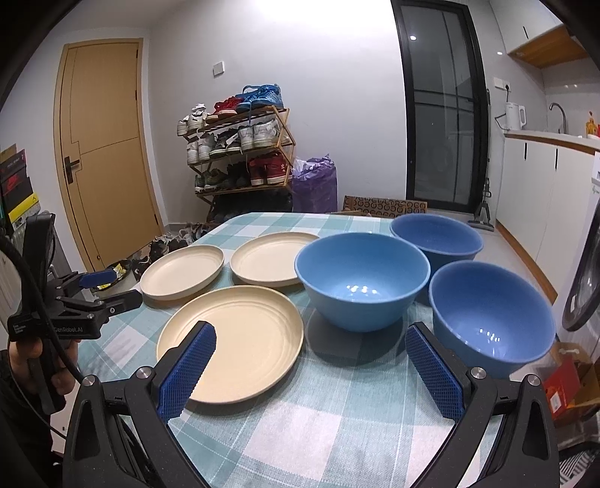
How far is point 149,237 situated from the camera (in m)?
1.826

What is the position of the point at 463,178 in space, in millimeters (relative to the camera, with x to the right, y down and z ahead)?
(1310, -693, 1566)

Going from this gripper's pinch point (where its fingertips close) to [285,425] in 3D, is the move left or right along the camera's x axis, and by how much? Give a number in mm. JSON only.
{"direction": "left", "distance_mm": 25}

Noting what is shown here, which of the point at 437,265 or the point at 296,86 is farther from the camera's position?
the point at 296,86

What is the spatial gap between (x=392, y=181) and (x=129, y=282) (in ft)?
4.783

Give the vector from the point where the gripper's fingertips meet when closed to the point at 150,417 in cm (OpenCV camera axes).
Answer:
(-4.8, 0.9, -8.7)

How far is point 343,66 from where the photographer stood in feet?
3.060

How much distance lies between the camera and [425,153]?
5.211 ft

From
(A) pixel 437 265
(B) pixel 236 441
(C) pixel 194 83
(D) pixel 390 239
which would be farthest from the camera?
(C) pixel 194 83

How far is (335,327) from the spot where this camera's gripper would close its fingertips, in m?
0.179

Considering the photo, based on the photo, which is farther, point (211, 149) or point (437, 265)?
point (211, 149)

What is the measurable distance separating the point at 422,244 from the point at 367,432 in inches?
13.89

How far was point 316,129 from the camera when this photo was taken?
3.887 feet

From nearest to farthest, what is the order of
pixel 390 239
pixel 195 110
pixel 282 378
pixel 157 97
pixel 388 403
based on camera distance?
pixel 388 403
pixel 282 378
pixel 390 239
pixel 195 110
pixel 157 97

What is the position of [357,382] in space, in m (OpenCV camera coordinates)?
(0.050, 0.132, 0.221)

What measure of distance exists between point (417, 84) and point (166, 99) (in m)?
2.114

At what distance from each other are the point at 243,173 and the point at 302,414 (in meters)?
1.327

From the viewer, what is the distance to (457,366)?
0.067 meters

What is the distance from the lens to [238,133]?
41.41 inches

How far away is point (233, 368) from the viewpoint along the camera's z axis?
23.8cm

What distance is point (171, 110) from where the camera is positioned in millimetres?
1382

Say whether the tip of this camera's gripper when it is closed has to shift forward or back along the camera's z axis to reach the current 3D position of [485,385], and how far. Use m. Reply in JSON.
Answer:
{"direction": "back", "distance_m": 0.076}

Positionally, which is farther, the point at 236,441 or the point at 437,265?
the point at 437,265

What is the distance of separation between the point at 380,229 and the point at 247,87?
1131mm

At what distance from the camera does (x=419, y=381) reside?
208mm

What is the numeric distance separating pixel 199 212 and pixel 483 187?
2.470m

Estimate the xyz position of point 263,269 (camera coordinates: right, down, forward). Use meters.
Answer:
(-0.092, 0.019, 0.437)
